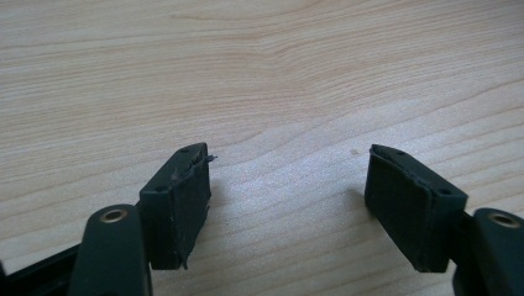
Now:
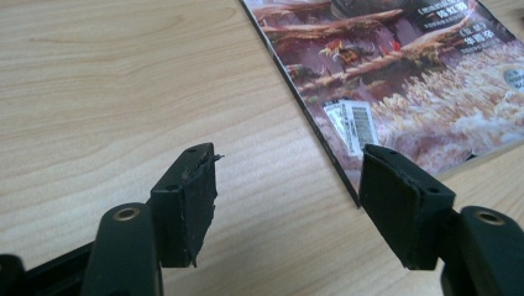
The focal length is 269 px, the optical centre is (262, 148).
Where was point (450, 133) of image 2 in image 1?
out of view
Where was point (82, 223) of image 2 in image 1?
[242, 224]
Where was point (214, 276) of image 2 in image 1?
out of view
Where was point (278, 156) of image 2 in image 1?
[476, 164]
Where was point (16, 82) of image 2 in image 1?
[161, 57]
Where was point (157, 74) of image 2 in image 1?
[306, 55]
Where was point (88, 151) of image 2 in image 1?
[240, 137]
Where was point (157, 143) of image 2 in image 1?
[318, 135]
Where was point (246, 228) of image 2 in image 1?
hidden
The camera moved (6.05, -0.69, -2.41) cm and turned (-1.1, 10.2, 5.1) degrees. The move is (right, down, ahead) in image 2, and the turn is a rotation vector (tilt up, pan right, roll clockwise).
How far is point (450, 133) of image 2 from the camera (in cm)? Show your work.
Same point in image 1: out of view, so can't triangulate
Depth ≈ 16.9 cm
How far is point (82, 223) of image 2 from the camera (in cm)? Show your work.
Same point in image 1: (242, 224)
Lens distortion: small
With the camera's turn undone = (242, 224) rotated by (1.1, -10.2, -5.1) degrees = (200, 224)
Parallax in x = 200 − 82 = 118 px
Pixels from centre = 200 − 262 = -62 px
Depth = (focal length × move right − pixels from centre × move ahead) / parallax = (269 × 6.05 − (-62) × (-2.41)) / 118 = (1627.45 − 149.42) / 118 = 1478.03 / 118 = 12.5 cm
